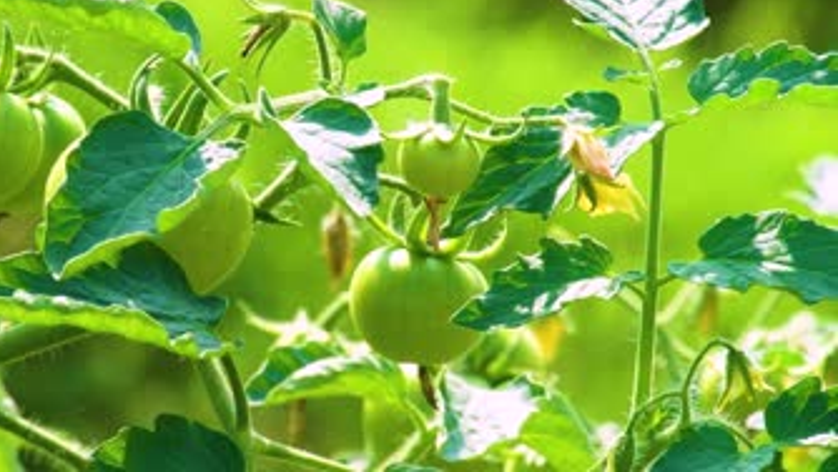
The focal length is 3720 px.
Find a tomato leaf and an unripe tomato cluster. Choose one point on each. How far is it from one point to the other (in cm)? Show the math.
Tomato leaf: pixel (99, 300), depth ≈ 102.6 cm
Unripe tomato cluster: pixel (420, 274), depth ≈ 112.6 cm
Offset across the image ≈ 9.3 cm
Depth offset = 112.6 - 102.6 = 10.0 cm
Total distance = sqrt(offset across the image^2 + depth offset^2) = sqrt(9.3^2 + 10.0^2) = 13.7 cm
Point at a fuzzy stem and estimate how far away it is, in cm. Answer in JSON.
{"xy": [651, 252], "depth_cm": 107.7}
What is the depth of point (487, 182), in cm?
105.4
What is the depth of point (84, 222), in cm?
101.9
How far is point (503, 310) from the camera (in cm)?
105.2
